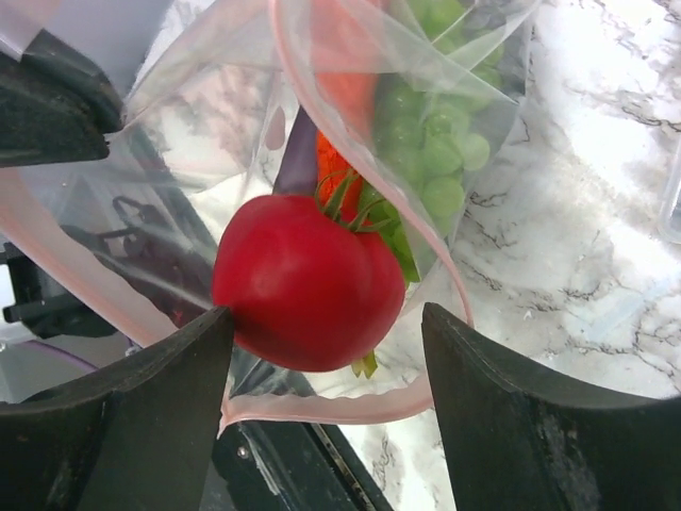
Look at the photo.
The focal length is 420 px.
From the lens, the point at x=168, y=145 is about 18.1 inches away.
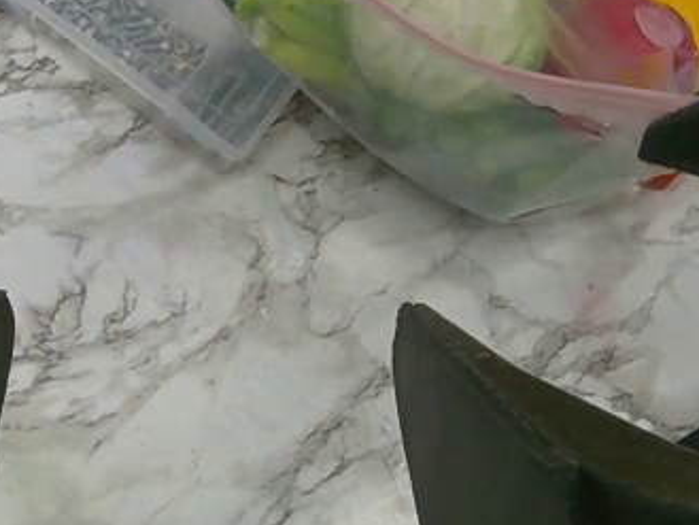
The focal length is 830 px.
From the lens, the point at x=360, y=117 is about 16.7 inches away.
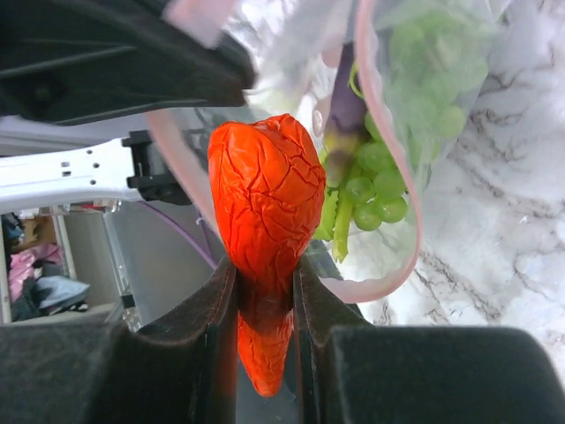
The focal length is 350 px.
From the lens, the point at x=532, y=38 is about 9.7 inches away.
